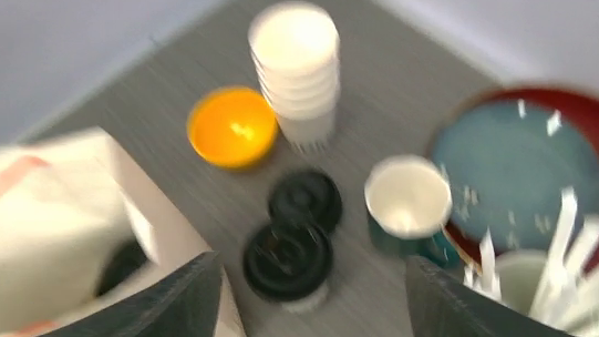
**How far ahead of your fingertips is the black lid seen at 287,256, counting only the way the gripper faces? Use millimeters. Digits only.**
148

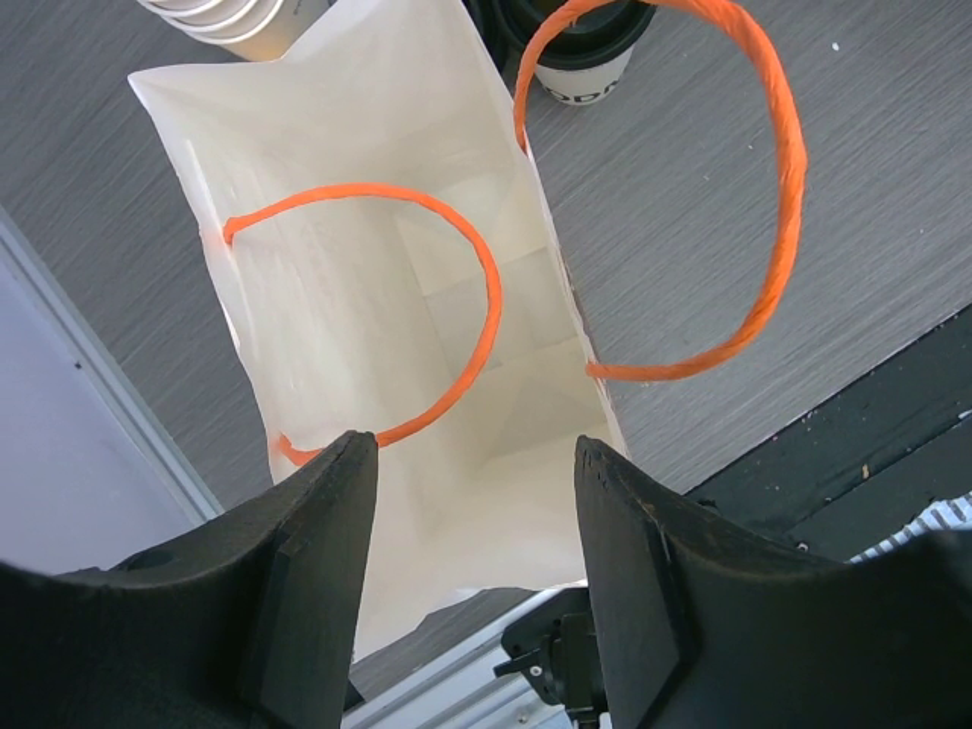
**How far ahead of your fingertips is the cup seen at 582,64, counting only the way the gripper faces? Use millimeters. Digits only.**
250

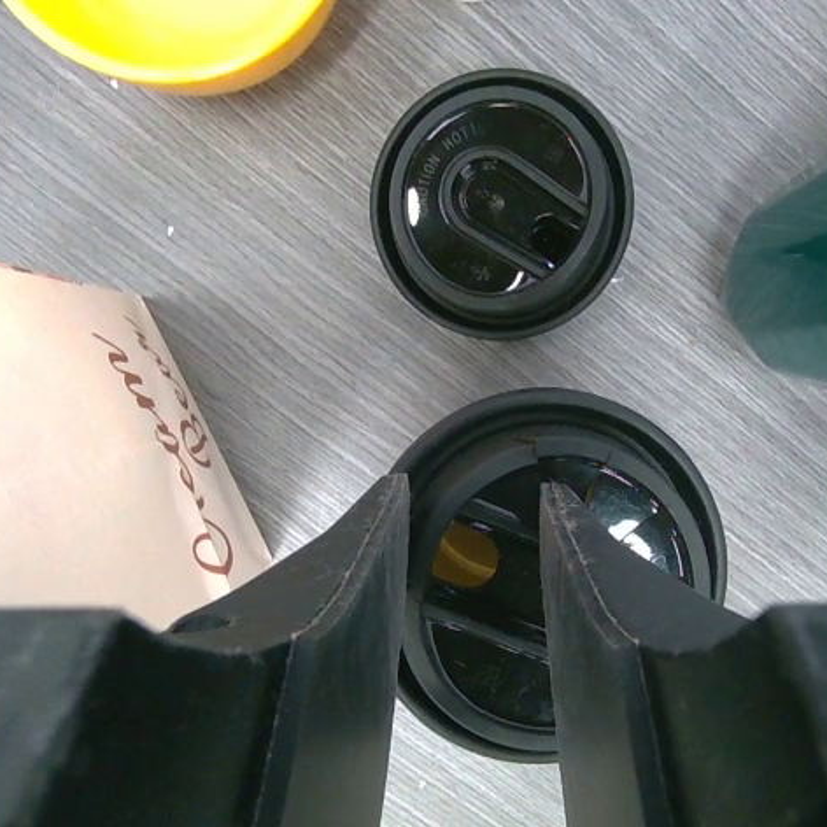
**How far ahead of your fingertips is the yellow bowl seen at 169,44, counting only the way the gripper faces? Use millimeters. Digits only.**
159

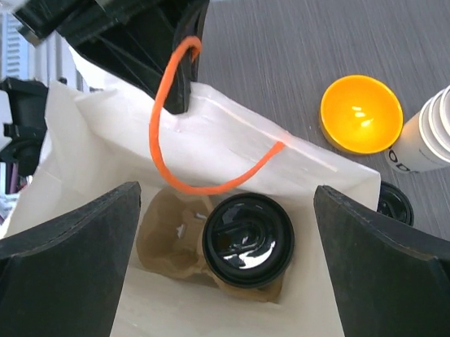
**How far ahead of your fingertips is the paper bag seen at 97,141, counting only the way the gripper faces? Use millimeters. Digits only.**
87

